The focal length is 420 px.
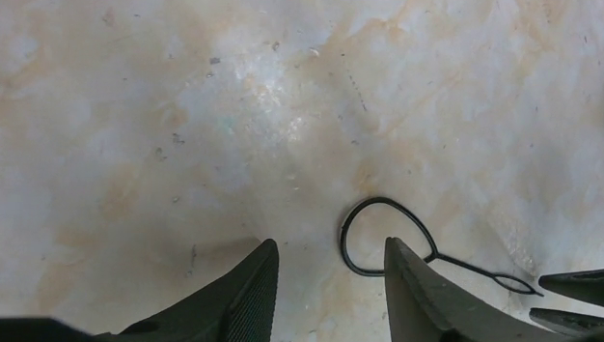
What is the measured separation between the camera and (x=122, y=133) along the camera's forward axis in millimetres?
131

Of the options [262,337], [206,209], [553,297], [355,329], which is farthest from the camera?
[553,297]

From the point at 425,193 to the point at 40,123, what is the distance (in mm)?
145

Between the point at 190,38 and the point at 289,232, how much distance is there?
75 millimetres

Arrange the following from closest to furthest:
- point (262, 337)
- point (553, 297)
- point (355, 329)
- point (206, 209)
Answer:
point (262, 337) → point (206, 209) → point (355, 329) → point (553, 297)

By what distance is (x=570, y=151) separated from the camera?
225mm

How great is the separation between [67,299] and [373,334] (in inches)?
4.71

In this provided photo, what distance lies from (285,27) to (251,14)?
0.041 ft

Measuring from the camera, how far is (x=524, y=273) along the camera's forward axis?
0.22m

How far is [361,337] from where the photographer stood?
177 millimetres

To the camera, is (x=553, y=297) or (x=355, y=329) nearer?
(x=355, y=329)

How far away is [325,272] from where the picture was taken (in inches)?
6.52

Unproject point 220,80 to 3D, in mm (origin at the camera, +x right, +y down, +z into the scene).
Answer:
(-27, -30, 142)

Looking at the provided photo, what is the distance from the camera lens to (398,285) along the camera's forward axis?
0.12m

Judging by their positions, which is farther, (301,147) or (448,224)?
(448,224)

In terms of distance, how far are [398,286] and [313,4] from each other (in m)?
0.10

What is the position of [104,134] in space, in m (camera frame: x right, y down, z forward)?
(-0.059, -0.011, 0.129)

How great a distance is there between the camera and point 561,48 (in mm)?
213

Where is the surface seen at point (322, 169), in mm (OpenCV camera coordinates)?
(8, 0, 161)

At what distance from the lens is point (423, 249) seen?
0.611 ft

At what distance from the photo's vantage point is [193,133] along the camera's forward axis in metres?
0.14

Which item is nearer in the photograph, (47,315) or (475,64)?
(47,315)

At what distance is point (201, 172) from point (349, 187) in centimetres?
5.9
